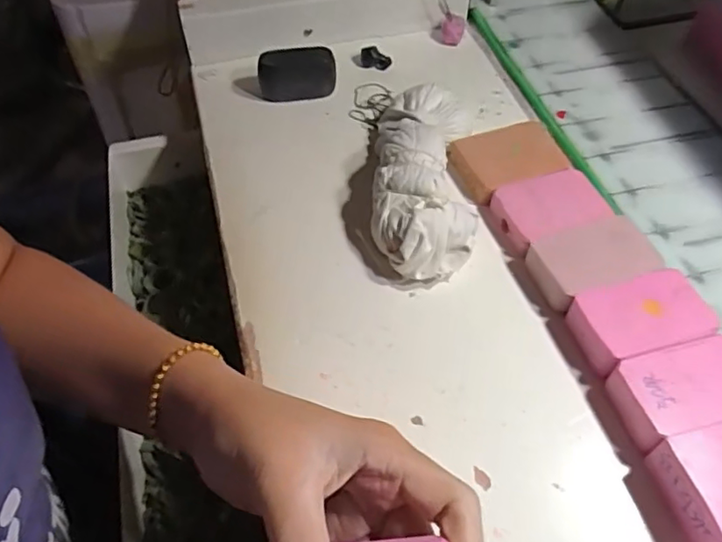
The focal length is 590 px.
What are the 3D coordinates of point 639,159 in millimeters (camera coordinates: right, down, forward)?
(204, -82, 435)

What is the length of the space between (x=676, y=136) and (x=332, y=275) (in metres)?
0.285

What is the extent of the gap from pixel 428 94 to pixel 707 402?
28.3 centimetres

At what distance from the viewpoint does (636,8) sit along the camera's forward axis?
56.8 centimetres

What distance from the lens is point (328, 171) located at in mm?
438

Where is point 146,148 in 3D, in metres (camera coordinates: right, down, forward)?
(-0.190, -0.108, 0.527)

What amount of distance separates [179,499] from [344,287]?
6.77 inches

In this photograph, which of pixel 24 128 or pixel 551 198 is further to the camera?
pixel 24 128

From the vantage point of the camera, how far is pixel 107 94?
2.533 ft

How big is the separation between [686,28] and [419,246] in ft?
1.275

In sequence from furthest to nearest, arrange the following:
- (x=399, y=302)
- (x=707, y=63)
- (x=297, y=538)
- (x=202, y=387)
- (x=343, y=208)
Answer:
(x=707, y=63), (x=343, y=208), (x=399, y=302), (x=202, y=387), (x=297, y=538)

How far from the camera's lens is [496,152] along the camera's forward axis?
42.4 cm

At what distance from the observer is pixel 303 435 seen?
23.6 cm

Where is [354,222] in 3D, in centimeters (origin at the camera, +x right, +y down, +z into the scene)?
(-0.4, -3.3, 39.9)

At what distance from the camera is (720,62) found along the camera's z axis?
51.0 cm

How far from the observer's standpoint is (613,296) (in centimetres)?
34.1

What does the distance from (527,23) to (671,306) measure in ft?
1.023

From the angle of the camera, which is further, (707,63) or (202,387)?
(707,63)

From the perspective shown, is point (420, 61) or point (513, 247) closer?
point (513, 247)

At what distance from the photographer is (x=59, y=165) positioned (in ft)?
4.376

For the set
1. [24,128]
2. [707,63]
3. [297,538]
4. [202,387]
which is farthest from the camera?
[24,128]

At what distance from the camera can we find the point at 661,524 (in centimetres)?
28.7

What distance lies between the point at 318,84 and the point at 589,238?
242mm
